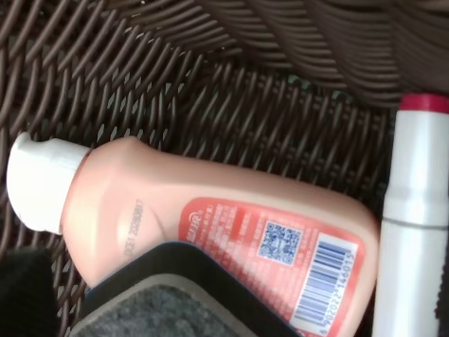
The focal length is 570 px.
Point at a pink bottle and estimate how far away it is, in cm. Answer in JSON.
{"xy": [207, 234], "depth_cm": 17.2}
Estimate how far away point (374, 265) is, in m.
0.174
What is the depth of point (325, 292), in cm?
17.4
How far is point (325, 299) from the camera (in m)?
0.174
